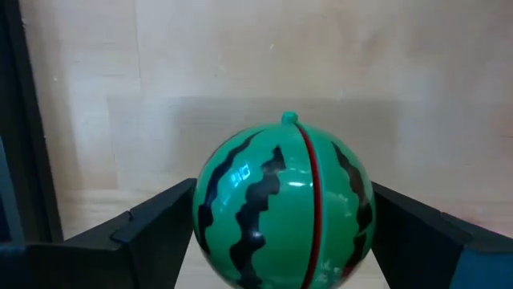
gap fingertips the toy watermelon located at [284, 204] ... 1.6 in.
